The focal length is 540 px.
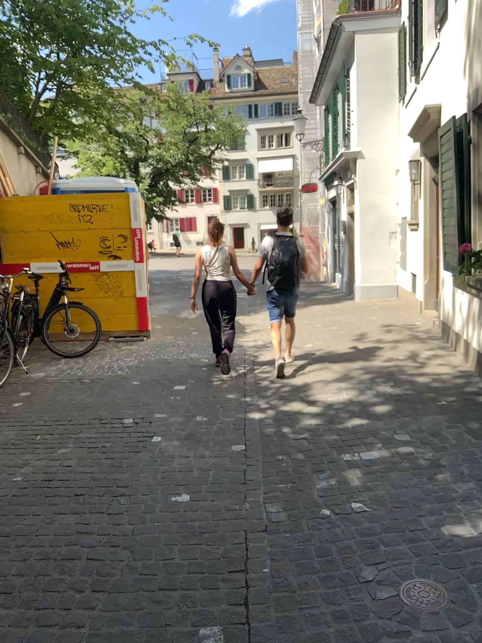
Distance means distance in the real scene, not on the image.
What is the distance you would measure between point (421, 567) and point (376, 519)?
1.35 ft

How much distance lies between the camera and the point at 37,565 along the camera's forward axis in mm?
2445

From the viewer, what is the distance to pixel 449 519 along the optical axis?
103 inches

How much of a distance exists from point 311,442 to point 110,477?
4.52ft

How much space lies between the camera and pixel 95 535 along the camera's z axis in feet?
8.79

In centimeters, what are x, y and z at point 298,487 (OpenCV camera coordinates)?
(33, 97, 311)

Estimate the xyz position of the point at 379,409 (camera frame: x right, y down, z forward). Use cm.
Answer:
(109, 72, 429)

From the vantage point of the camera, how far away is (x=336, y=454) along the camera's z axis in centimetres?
352

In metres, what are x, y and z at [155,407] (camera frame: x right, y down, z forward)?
(-0.75, 0.76, 4.69)

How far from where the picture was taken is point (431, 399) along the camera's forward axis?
4363 mm

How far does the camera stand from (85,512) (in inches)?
114

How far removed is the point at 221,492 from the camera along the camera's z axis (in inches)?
122

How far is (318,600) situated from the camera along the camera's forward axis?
84.7 inches

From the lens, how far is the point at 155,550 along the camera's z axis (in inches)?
100

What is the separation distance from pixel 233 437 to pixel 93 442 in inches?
40.0

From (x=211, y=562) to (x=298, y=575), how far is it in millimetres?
405
